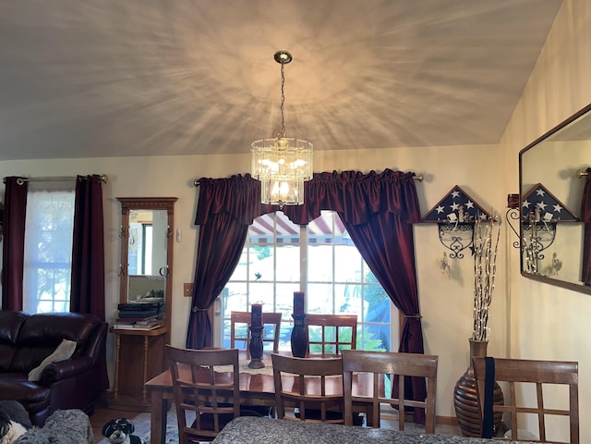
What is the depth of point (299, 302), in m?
2.641
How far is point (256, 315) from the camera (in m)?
2.678
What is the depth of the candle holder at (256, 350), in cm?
268.4
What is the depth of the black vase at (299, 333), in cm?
262.7
